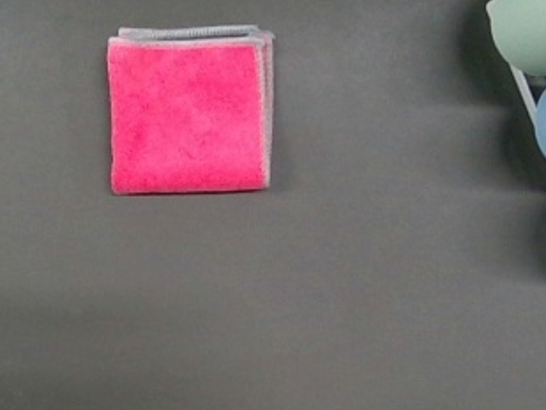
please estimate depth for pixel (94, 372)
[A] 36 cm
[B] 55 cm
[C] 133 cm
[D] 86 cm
[B]
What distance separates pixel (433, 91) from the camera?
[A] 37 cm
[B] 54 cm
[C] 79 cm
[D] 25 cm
[B]
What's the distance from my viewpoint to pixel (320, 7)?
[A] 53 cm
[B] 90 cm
[A]
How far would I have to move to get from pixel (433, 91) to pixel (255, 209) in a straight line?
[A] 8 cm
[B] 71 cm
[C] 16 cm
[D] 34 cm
[C]
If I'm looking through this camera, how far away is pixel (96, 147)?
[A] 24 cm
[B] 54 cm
[B]
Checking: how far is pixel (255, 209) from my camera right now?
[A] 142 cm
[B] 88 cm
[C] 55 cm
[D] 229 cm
[C]
